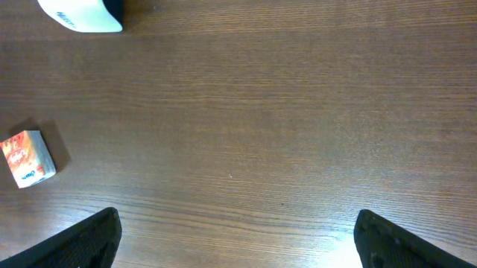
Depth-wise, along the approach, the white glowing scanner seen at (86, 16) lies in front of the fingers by 27.4 centimeters.
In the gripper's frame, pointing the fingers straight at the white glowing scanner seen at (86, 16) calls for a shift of 19.7 centimeters to the left and 8.1 centimeters up.
